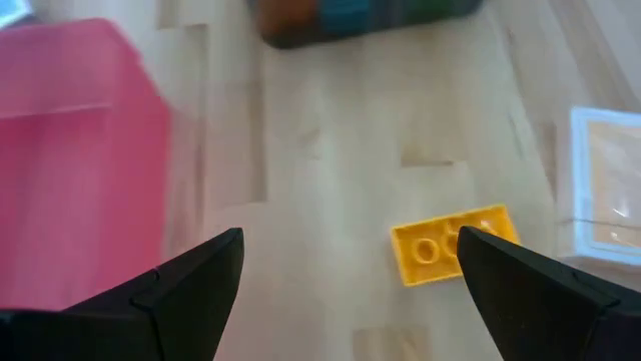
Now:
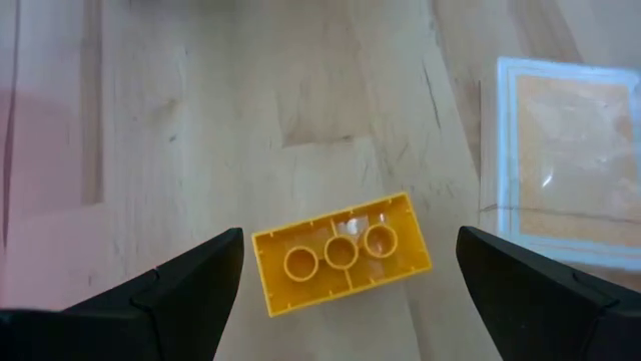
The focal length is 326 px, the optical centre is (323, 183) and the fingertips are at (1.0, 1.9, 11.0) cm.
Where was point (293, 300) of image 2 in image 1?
[419, 276]
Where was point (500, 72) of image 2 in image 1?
[573, 120]
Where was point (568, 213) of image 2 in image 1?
[634, 227]
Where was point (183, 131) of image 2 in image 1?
[325, 153]
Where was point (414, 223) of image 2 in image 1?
[510, 227]
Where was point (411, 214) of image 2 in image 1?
[507, 220]
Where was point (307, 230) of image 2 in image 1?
[431, 227]
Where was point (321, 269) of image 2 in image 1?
[440, 256]
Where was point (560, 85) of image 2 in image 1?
[624, 131]
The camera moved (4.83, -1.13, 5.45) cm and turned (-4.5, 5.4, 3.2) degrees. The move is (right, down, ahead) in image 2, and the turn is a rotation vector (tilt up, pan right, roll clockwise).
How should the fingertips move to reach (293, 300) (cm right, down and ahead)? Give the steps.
In image 1: (419, 276)
Lens distortion: small
Without the rotation = (419, 276) rotated by (4.5, -5.4, -3.2) degrees = (389, 243)
Disparity in x = 389 - 293 = 96 px
Pixels from centre = 389 - 323 = 66 px
Depth = (focal length * move right - pixels from centre * move ahead) / disparity = (326 * 4.83 - 66 * 5.45) / 96 = (1574.58 - 359.7) / 96 = 1214.88 / 96 = 12.7 cm
Right of the camera = (x - centre x) * depth / focal length = (293 - 323) * 12.7 / 326 = -1.2 cm
Down from the camera = (y - centre y) * depth / focal length = (300 - 183) * 12.7 / 326 = 4.6 cm
From the fingertips = (right, down, depth) - fingertips = (-1.2, 4.6, 12.7) - (1.0, 1.9, 11.0) = (-2.2, 2.7, 1.7) cm
Between the fingers? no
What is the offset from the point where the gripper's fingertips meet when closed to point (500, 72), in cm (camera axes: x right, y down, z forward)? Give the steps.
In image 1: (573, 120)
Lens distortion: small, but there's too little parallax to triangulate reliably
Depth by eye ≈ 14.7 cm
Right of the camera ≈ 8.1 cm
Down from the camera ≈ -5.1 cm
From the fingertips = (right, down, depth) - fingertips = (8.1, -5.1, 14.7) - (1.0, 1.9, 11.0) = (7.1, -7.0, 3.7) cm
Between the fingers? no
